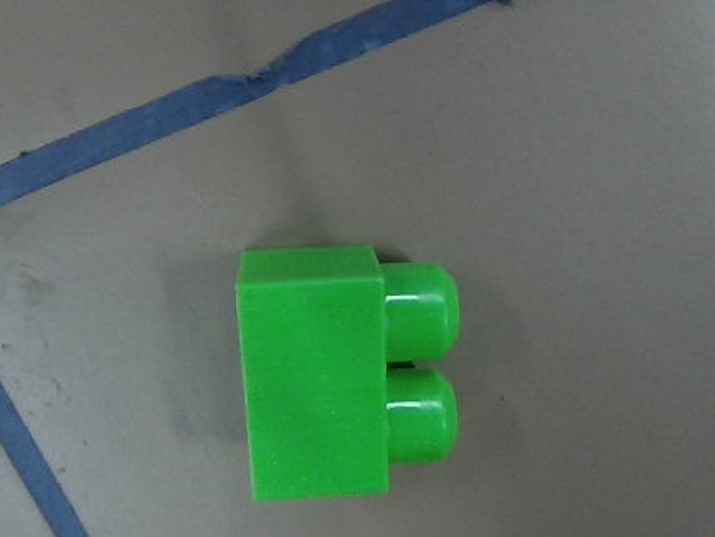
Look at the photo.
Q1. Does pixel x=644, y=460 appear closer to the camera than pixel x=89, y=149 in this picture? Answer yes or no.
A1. No.

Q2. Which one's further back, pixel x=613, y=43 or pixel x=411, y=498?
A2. Pixel x=411, y=498.

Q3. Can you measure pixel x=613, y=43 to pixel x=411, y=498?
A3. About 5.8 in.

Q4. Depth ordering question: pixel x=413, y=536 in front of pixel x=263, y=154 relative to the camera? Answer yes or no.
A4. No.

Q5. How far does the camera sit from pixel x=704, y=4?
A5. About 8.3 in.

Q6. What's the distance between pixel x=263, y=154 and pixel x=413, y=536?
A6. About 5.2 in.

